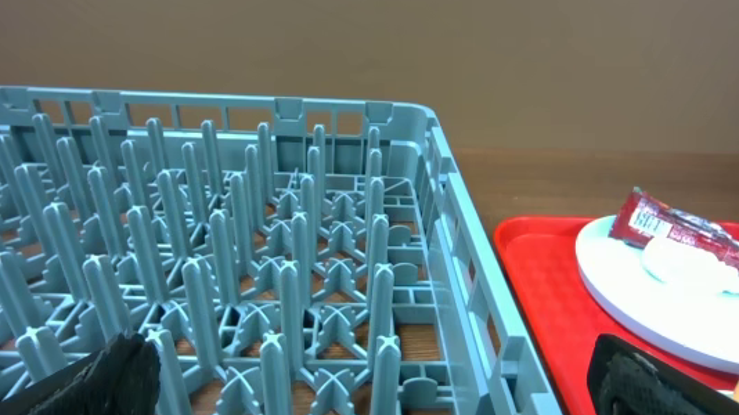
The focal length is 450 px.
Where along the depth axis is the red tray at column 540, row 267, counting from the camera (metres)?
0.402
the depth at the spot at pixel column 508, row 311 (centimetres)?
21.4
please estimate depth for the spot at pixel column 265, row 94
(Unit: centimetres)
58.2
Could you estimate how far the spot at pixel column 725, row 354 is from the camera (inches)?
12.4
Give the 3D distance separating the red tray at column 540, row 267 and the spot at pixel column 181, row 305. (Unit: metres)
0.296
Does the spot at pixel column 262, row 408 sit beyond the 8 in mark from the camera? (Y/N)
Y
